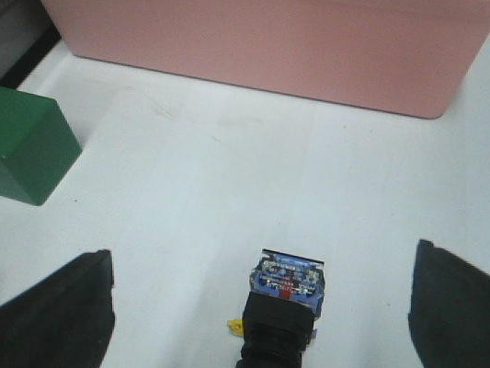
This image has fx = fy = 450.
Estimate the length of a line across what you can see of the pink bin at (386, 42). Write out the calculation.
Real size ≈ 28.1 cm
Opposite edges: (69, 46), (480, 46)
Size in the image = 480 - 69 = 411 px
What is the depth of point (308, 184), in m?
0.278
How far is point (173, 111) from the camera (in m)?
0.312
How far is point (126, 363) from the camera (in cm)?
21.5
